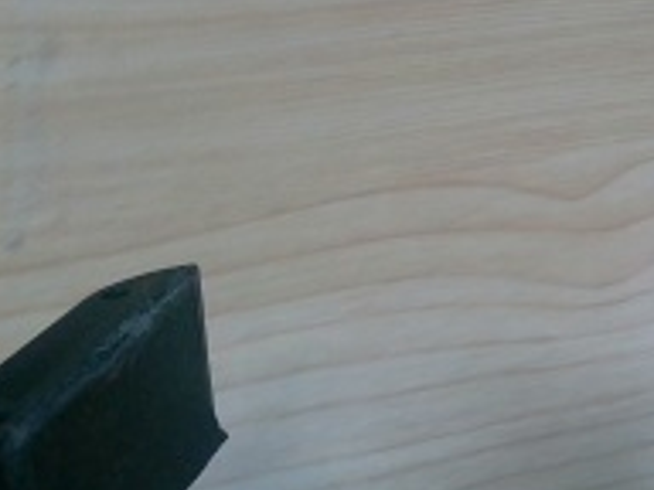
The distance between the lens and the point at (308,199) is 17 centimetres.
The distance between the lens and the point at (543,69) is 19 centimetres.
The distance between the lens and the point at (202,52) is 21 centimetres.
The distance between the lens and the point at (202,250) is 16 centimetres.
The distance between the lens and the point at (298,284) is 15 centimetres.
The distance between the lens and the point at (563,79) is 19 centimetres.
